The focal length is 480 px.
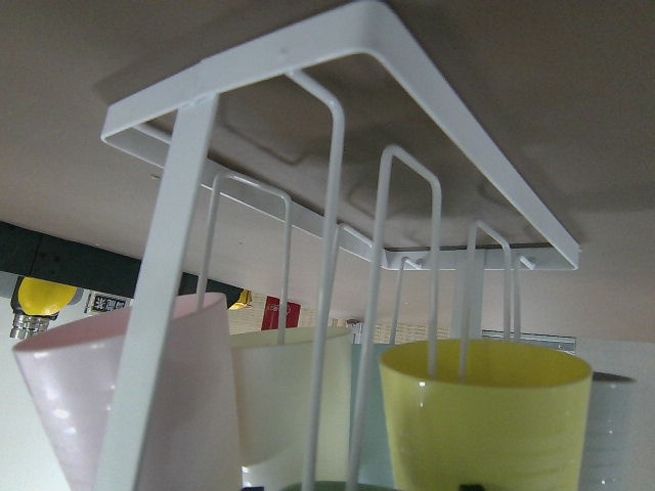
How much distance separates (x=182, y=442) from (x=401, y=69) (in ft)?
0.448

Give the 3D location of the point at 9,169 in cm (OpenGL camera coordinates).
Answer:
(-19.7, 4.9, -29.4)

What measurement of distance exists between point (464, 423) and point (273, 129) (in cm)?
12.9

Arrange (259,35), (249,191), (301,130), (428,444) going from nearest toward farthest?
(259,35)
(428,444)
(301,130)
(249,191)

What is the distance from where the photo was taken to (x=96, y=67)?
0.534ft

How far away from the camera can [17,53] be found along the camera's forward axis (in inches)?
6.36

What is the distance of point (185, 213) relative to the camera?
142 millimetres

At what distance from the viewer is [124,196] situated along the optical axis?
1.042 feet

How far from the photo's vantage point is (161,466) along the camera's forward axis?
15.6cm

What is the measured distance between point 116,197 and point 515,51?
0.277 m

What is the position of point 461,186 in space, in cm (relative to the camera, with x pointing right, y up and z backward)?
(6.2, 2.9, -22.1)

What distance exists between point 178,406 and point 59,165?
182mm

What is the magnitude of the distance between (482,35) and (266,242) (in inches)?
11.26

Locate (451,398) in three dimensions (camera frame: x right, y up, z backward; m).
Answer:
(0.039, -0.048, -0.152)

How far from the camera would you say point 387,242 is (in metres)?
0.336

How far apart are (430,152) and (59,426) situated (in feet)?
0.542

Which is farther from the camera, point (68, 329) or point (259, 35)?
point (68, 329)

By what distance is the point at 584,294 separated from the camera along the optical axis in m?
0.407

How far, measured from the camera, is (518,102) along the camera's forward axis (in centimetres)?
14.8

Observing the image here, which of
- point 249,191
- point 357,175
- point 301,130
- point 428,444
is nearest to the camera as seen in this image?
point 428,444

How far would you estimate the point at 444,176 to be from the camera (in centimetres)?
21.2

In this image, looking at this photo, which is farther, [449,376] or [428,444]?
[449,376]

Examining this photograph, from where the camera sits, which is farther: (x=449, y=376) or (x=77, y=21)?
(x=449, y=376)
